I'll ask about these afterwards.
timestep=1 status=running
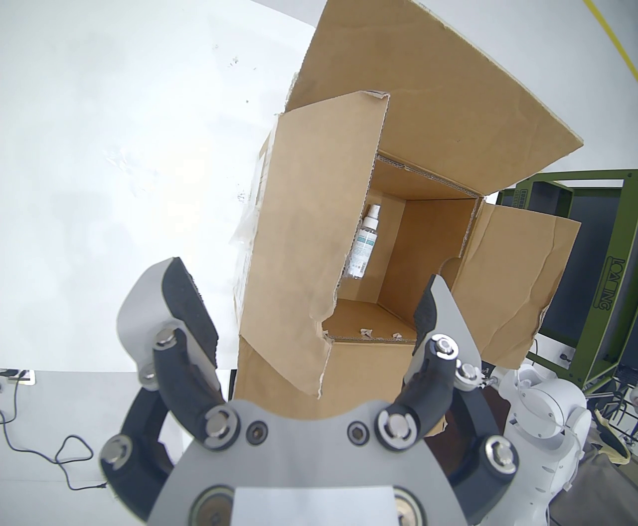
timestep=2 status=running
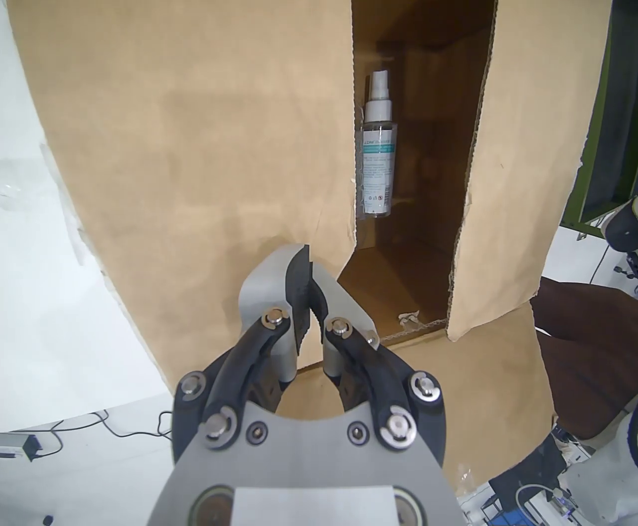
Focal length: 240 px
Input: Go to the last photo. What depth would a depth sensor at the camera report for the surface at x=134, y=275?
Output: 10.8 cm
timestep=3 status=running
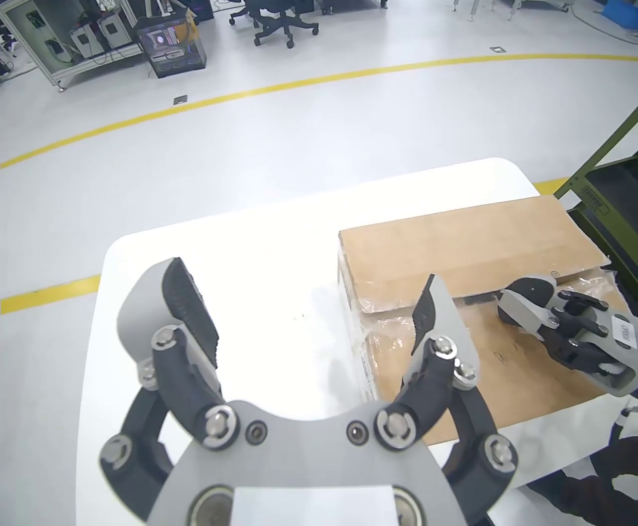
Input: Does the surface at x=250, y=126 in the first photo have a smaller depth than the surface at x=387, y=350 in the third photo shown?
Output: no
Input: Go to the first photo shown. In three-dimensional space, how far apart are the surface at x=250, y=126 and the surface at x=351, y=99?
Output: 25.7 cm
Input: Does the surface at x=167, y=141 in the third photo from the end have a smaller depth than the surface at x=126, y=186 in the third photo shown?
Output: yes
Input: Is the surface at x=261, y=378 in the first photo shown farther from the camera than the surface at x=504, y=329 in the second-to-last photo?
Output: yes
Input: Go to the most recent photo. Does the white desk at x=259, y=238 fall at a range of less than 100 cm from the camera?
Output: yes
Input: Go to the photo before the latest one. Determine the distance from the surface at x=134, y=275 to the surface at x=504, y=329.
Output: 26.9 cm
